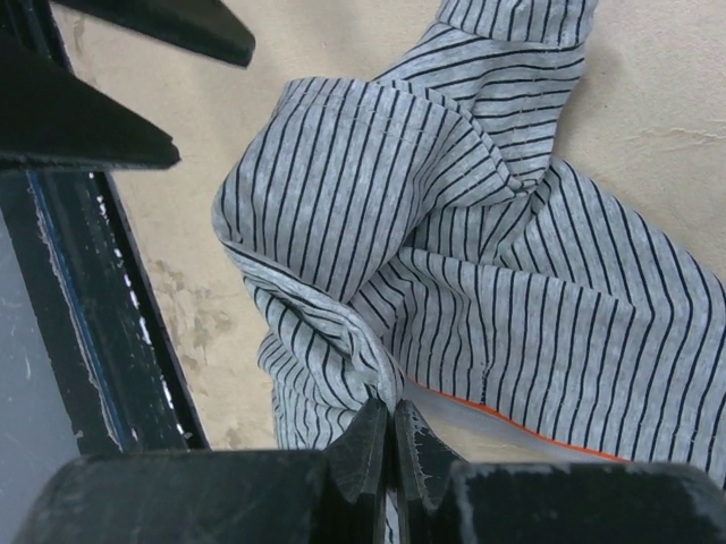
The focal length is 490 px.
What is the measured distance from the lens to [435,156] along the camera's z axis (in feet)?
0.610

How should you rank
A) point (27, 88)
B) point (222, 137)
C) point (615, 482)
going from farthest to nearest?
1. point (222, 137)
2. point (27, 88)
3. point (615, 482)

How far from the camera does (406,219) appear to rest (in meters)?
0.189

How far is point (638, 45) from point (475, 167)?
78 mm

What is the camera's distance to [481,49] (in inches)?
6.72

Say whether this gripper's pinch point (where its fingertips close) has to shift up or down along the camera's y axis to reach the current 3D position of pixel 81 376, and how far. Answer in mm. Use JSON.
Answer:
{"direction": "down", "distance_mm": 39}

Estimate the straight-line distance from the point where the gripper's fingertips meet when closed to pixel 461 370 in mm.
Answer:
69

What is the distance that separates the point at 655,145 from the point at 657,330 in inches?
2.80

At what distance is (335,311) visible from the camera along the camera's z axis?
15.4 cm

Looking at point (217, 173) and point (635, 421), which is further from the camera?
point (217, 173)

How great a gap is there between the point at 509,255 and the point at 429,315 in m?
0.042

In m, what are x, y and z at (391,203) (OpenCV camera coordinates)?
(0.011, -0.026, 0.185)

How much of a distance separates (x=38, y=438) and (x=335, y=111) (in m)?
0.390

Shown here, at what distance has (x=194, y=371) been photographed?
324mm

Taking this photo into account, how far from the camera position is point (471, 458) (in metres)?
0.226

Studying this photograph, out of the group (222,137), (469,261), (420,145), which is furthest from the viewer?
(222,137)

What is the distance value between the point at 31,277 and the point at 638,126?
1.392 ft

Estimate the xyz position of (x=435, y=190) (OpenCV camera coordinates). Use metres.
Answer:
(0.029, -0.032, 0.196)

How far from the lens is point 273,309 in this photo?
0.175 meters

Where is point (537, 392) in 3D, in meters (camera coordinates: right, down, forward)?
(0.071, 0.049, 0.195)

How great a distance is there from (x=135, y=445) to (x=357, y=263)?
0.856ft

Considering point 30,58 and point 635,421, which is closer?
point 30,58

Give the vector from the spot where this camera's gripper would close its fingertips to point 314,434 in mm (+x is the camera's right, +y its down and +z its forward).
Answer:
(-26, 22, 36)

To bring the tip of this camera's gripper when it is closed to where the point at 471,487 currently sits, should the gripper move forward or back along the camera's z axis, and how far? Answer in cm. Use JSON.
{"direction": "back", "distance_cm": 11.3}

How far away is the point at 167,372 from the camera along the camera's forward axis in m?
0.337

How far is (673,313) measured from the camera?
16.9 centimetres

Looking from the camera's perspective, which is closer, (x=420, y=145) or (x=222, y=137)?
(x=420, y=145)
